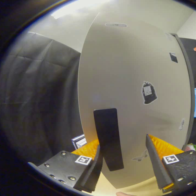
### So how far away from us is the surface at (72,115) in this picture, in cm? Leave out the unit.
100.9

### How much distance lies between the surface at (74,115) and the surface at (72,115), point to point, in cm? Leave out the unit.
2.6

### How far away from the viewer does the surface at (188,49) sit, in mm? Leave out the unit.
393

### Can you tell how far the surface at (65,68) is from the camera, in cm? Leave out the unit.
96.6

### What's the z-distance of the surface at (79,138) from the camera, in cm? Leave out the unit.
60.3

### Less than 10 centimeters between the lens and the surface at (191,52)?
No.

